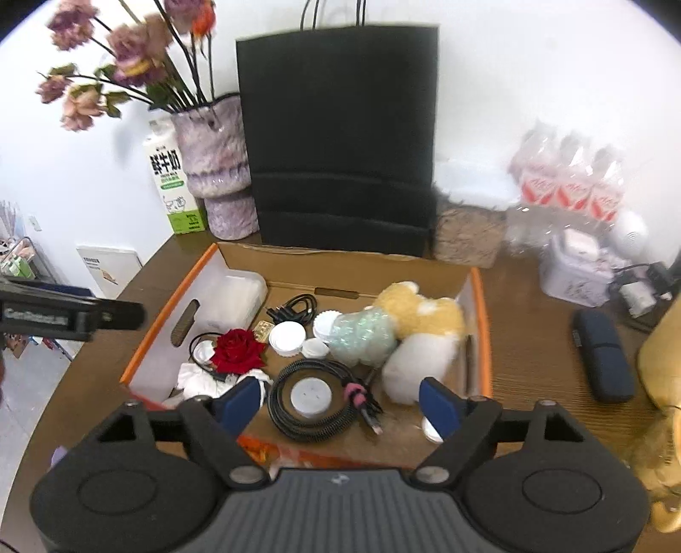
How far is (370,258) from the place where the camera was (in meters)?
0.36

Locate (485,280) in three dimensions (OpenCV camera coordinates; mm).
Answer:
(205, -37, 418)

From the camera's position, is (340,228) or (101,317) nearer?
(101,317)

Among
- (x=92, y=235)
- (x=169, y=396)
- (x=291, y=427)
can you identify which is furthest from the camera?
(x=92, y=235)

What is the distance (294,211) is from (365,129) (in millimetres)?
167

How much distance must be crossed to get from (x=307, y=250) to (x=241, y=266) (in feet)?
0.34

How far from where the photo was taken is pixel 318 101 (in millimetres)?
318

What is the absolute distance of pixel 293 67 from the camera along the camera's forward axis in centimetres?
29.2

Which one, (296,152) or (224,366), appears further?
(296,152)

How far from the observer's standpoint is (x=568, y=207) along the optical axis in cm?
36.0

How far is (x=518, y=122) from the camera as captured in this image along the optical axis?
345 millimetres

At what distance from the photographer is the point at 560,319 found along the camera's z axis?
1.187 feet

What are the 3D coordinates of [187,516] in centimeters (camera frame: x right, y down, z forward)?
(-2.6, 3.6, 4.1)

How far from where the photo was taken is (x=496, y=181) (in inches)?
14.91

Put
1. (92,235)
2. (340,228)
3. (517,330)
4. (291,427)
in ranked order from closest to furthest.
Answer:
1. (291,427)
2. (517,330)
3. (340,228)
4. (92,235)

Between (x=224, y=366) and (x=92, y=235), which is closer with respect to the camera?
(x=224, y=366)

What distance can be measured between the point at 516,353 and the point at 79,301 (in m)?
0.41

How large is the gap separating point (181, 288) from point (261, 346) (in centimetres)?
11.8

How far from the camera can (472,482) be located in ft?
0.17

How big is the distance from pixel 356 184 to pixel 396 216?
67 mm

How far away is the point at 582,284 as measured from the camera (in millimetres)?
355

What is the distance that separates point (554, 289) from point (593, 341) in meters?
0.11

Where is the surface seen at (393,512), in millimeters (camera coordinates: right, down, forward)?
(9, 35, 46)
